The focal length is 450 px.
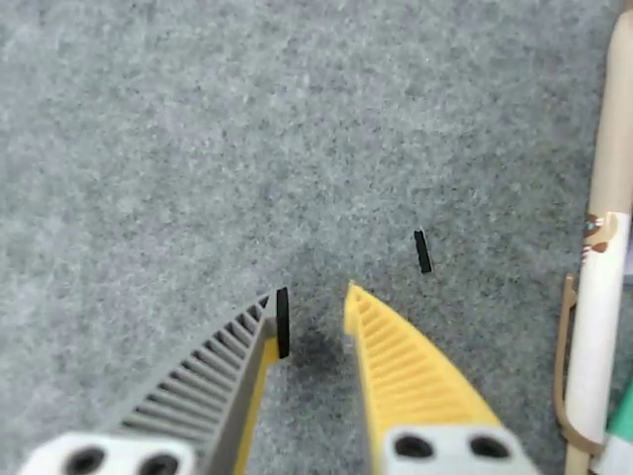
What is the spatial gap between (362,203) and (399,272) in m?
0.024

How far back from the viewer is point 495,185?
137 millimetres

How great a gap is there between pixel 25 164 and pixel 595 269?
0.170m

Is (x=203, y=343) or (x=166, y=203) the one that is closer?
(x=203, y=343)

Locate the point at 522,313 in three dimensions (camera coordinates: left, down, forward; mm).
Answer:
(-65, 24, 135)

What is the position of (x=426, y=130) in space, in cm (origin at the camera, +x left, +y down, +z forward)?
(-3.7, -3.1, 13.8)

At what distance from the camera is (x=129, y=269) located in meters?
0.134

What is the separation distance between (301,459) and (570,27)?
154 millimetres

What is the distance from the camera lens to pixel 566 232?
13.6 centimetres

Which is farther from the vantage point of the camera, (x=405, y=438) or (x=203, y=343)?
(x=203, y=343)

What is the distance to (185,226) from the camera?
13.6 centimetres

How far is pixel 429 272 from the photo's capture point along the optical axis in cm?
13.5

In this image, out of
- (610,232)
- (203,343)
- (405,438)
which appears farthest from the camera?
(610,232)

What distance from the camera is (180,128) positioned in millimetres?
138

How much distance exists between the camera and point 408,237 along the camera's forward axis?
13.6 centimetres

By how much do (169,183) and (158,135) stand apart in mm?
15

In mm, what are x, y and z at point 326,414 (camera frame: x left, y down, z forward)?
(-6, 53, 132)

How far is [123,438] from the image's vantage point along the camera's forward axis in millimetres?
70

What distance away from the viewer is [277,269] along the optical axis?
0.443 ft

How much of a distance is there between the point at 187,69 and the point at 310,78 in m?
0.038

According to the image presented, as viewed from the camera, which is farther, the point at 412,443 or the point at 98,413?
the point at 98,413

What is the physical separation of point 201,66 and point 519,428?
14.4 centimetres

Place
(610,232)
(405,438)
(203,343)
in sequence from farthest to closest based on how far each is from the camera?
(610,232), (203,343), (405,438)
